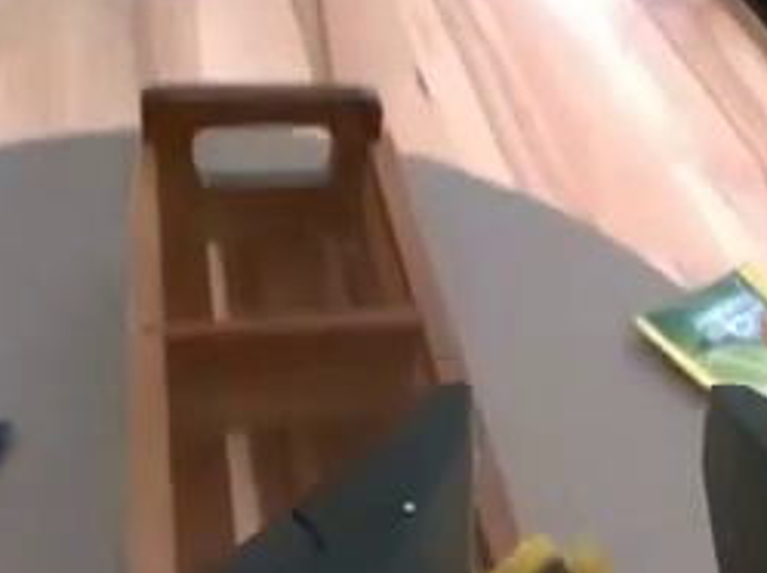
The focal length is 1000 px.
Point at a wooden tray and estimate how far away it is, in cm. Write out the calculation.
Location: (291, 337)
Endpoints: (130, 346), (454, 346)
Size in the image = 454 - 130 = 324 px
True size ≈ 7.7 cm
Depth = focal length × true size / size in the image = 1000 × 7.7 / 324 = 23.8 cm
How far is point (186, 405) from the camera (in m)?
0.249
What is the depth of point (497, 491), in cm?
22.2
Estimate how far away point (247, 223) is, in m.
0.316
